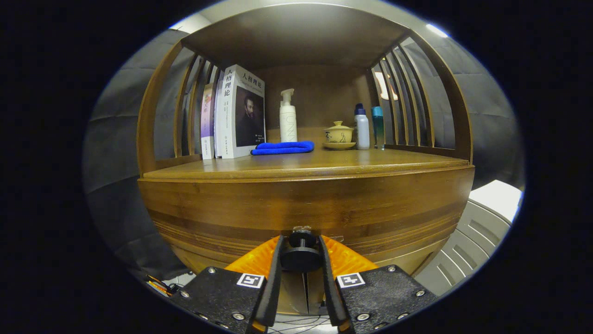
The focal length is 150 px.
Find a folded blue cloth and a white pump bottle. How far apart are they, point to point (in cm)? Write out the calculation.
Folded blue cloth: pixel (282, 148), depth ≈ 33.4 cm
White pump bottle: pixel (287, 116), depth ≈ 36.5 cm
Difference across the image ≈ 10.3 cm
Depth difference = 36.5 - 33.4 = 3.1 cm
Distance = sqrt(difference across the image^2 + depth difference^2) = sqrt(10.3^2 + 3.1^2) = 10.8 cm
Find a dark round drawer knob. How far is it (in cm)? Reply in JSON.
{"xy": [301, 254], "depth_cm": 10.3}
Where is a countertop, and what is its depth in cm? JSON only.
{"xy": [305, 168], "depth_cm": 13.3}
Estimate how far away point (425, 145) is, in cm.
24.4
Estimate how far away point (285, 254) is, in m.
0.10
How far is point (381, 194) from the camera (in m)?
0.13
